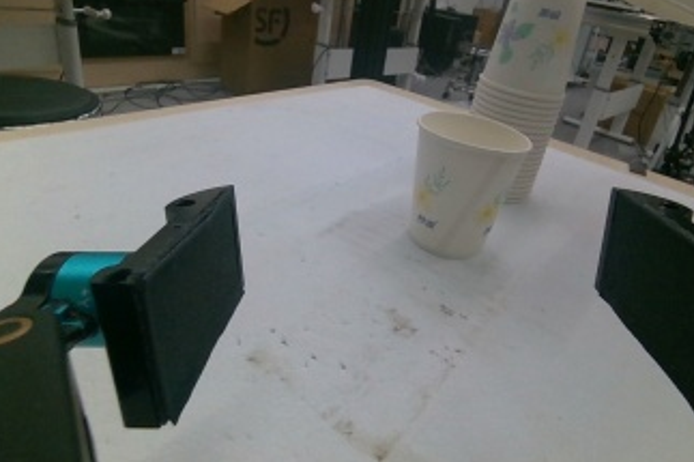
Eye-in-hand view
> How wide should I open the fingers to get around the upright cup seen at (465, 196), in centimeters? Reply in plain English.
The width across the upright cup seen at (465, 196) works out to 5.9 cm.
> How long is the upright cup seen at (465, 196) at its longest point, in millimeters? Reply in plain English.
The longest measurement of the upright cup seen at (465, 196) is around 100 mm.
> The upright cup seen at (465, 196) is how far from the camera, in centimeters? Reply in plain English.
Measured from the camera, the upright cup seen at (465, 196) is 28.4 cm away.
